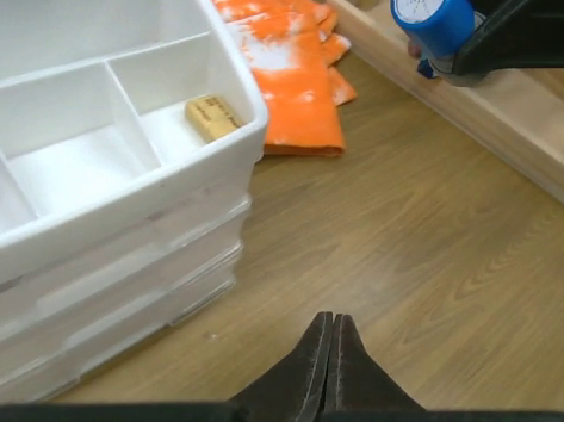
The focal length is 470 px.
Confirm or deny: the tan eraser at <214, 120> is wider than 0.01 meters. yes
